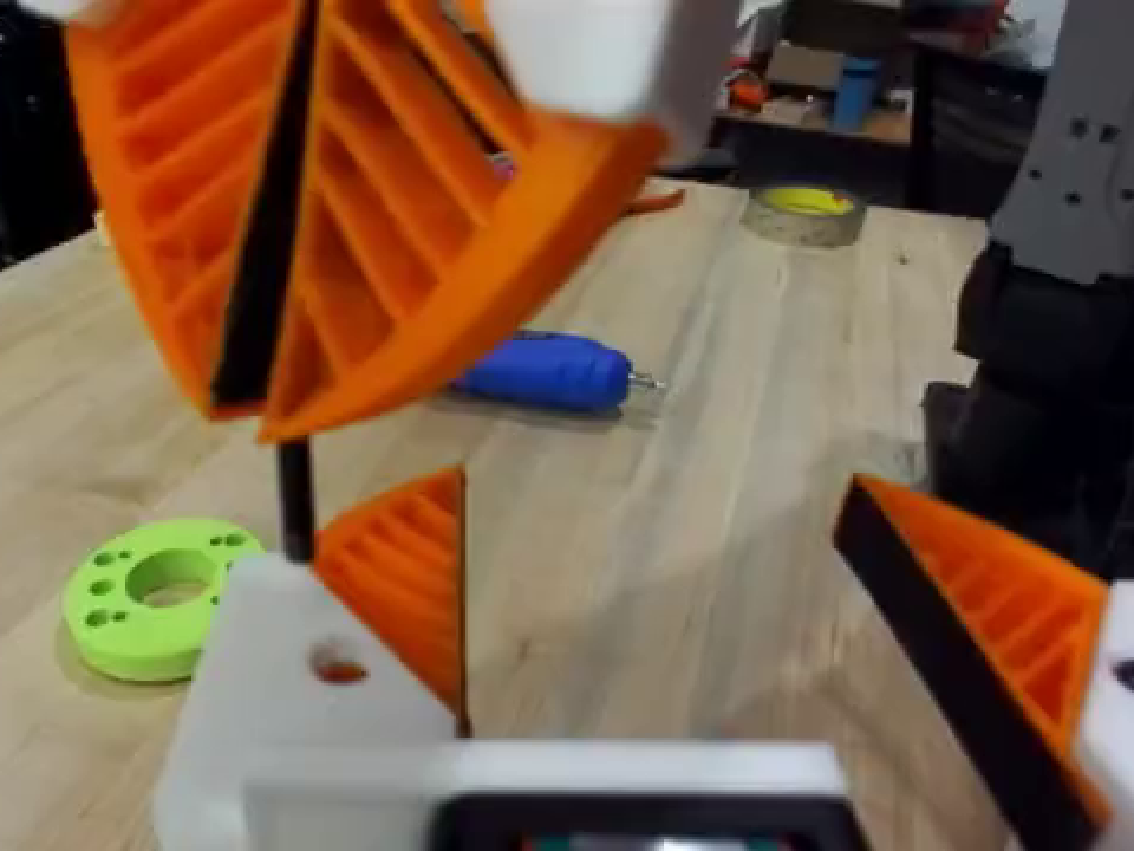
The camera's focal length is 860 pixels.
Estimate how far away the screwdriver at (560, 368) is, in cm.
51.8
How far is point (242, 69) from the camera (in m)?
0.127
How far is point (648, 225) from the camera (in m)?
0.822
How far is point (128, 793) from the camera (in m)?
0.313
